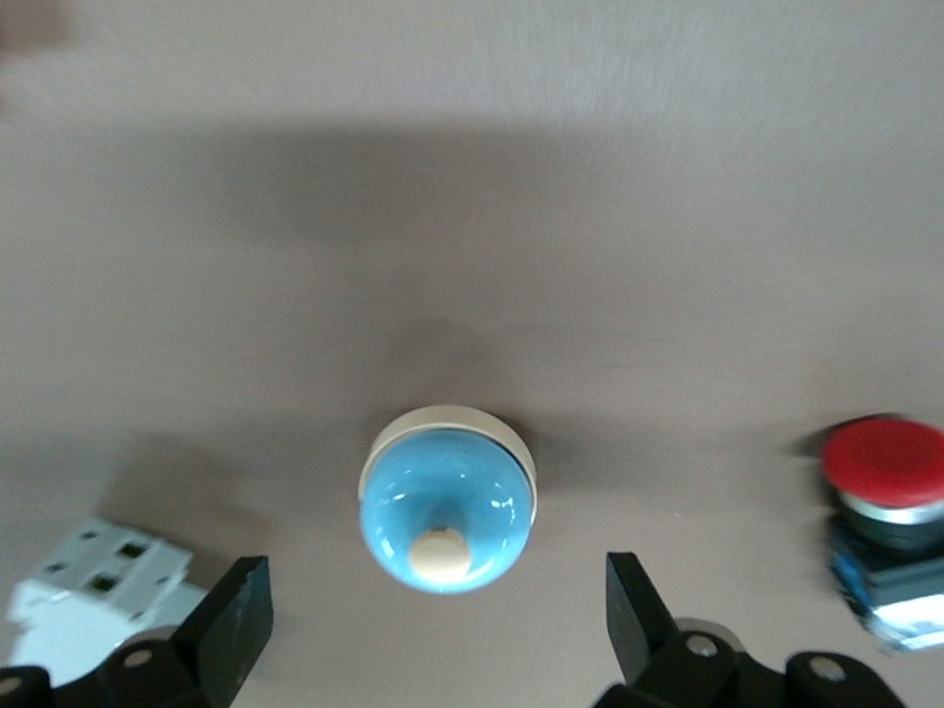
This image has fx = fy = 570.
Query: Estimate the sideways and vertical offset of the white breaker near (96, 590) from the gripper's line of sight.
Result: Correction is 125mm to the left and 29mm down.
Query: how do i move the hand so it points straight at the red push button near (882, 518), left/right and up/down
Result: Slide 136mm to the right and 9mm up.
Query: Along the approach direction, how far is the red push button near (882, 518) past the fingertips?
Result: That'd be 9mm.
